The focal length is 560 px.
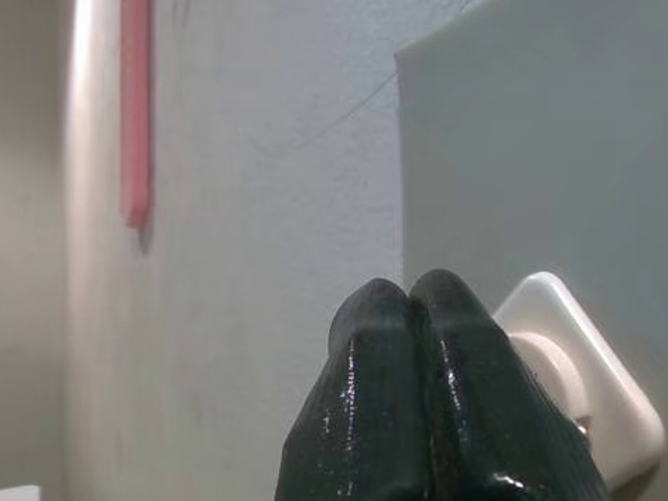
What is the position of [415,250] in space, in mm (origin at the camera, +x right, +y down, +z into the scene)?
(25, 0, 168)

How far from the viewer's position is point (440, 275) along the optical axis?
100mm

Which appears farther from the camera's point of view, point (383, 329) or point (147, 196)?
point (147, 196)

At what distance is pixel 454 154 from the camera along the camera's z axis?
0.15m

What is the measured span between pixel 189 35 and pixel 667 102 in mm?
366

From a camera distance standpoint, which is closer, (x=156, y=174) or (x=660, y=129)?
(x=660, y=129)

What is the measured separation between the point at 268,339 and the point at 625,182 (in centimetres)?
20.4

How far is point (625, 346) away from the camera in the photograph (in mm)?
102

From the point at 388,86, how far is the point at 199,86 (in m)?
0.23

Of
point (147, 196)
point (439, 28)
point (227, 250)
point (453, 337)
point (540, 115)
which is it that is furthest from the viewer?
point (147, 196)

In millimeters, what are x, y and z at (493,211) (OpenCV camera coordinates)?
(39, -9, 135)

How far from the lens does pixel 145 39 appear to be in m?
0.51

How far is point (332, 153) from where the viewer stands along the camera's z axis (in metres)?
0.22

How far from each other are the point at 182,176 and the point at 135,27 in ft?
0.59

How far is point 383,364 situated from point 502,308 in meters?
0.06

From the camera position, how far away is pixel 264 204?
0.28 m

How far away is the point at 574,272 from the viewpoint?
11.3 cm

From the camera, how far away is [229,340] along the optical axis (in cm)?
33.4

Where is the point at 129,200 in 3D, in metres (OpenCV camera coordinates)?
(-0.186, -0.045, 0.528)

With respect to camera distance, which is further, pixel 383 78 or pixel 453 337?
pixel 383 78

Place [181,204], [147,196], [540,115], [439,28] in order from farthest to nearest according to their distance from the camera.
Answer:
[147,196], [181,204], [439,28], [540,115]

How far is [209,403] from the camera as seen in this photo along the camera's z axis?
1.212ft
